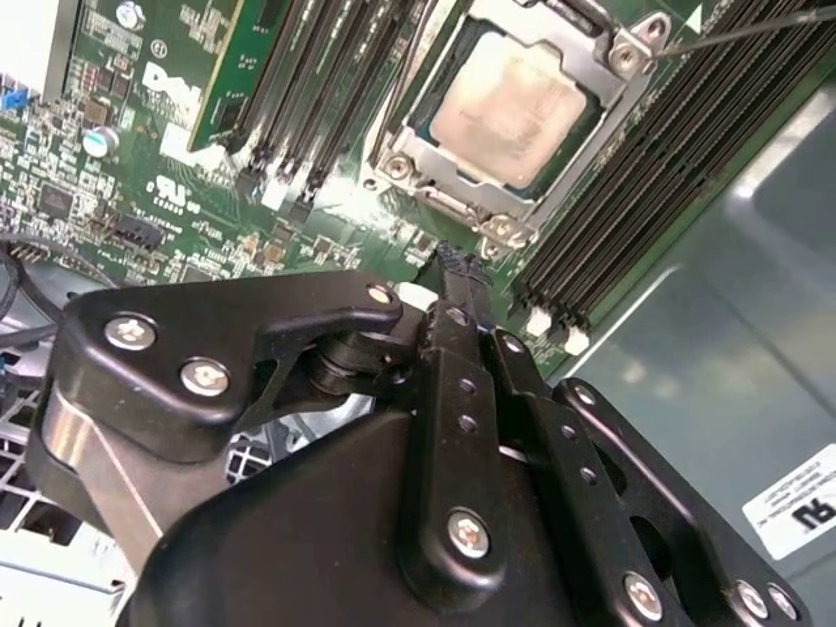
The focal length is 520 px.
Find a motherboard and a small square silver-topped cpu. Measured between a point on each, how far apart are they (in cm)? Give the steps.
Motherboard: pixel (192, 140), depth: about 15.3 cm
Small square silver-topped cpu: pixel (510, 110), depth: about 17.4 cm
Difference across the image: about 9.9 cm
Depth difference = 17.4 - 15.3 = 2.1 cm
Total distance = sqrt(difference across the image^2 + depth difference^2) = sqrt(9.9^2 + 2.1^2) = 10.1 cm
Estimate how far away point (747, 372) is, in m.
0.160
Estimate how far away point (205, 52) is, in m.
0.170
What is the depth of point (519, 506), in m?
0.081
